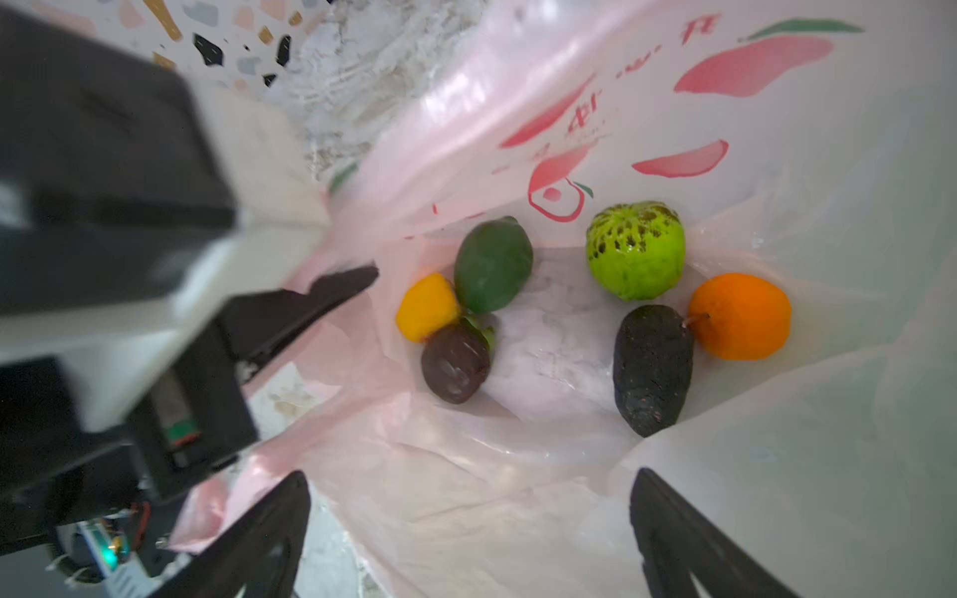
Q1. Which is horizontally closer to the right edge of the image, the dark green fruit at (492, 264) or the blackish oval fruit at (652, 370)?
A. the blackish oval fruit
B. the dark green fruit
A1. A

Q2. Counting pixel columns from the left edge, does the bumpy light green fruit at (636, 250) sit in a higher-numbered column than the dark green fruit at (492, 264)?
A. yes
B. no
A2. A

